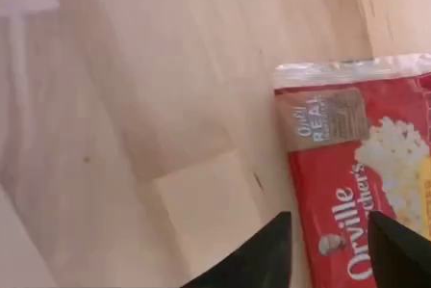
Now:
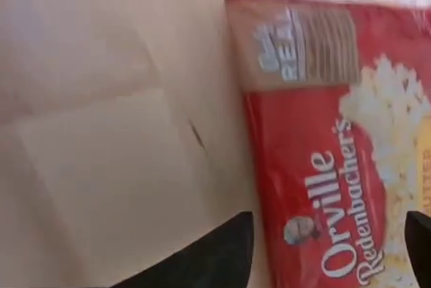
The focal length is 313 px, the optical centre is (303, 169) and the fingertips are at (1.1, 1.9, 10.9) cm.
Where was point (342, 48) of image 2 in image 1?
[354, 115]
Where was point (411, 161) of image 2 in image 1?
[415, 190]
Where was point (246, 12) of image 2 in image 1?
[288, 101]
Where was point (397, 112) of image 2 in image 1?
[400, 154]
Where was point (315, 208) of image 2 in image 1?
[340, 228]
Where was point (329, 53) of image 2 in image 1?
[345, 120]
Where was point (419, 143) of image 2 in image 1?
[421, 176]
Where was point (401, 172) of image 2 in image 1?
[407, 199]
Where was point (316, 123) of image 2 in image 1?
[338, 168]
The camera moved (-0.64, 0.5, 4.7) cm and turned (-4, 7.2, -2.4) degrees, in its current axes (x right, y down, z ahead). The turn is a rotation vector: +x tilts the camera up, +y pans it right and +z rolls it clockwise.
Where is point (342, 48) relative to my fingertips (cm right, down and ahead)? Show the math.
Match in image 1: (354, 115)
Lens distortion: small
Without the rotation = (354, 115) rotated by (4, -7.2, 2.4) degrees = (317, 94)
Shift in y = 94 - 48 = 46 px
Pixels from centre = 94 - 169 = -75 px
Depth = (focal length × move down - pixels from centre × move ahead) / shift = (313 × 0.5 - (-75) × 4.7) / 46 = (156.5 - (-352.5)) / 46 = 509 / 46 = 11.1 cm
Right of the camera = (x - centre x) × depth / focal length = (342 - 303) × 11.1 / 313 = 1.4 cm
Down from the camera = (y - centre y) × depth / focal length = (48 - 169) × 11.1 / 313 = -4.3 cm
Offset = (right, down, depth) - fingertips = (1.4, -4.3, 11.1) - (1.1, 1.9, 10.9) = (0.3, -6.2, 0.2) cm
Between the fingers? no
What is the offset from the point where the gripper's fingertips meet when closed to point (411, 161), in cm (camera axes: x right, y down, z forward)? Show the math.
Match in image 1: (415, 190)
Lens distortion: small
Without the rotation = (415, 190) rotated by (4, -7.2, 2.4) degrees = (372, 171)
Shift in x = 372 - 411 = -39 px
Pixels from centre = 372 - 303 = 69 px
Depth = (focal length × move right - pixels from centre × move ahead) / shift = (313 × (-0.64) - 69 × 4.7) / (-39) = (-200.32 - 324.3) / (-39) = -524.62 / (-39) = 13.5 cm
Right of the camera = (x - centre x) × depth / focal length = (411 - 303) × 13.5 / 313 = 4.7 cm
Down from the camera = (y - centre y) × depth / focal length = (161 - 169) × 13.5 / 313 = -0.3 cm
Offset = (right, down, depth) - fingertips = (4.7, -0.3, 13.5) - (1.1, 1.9, 10.9) = (3.6, -2.2, 2.6) cm
Between the fingers? no
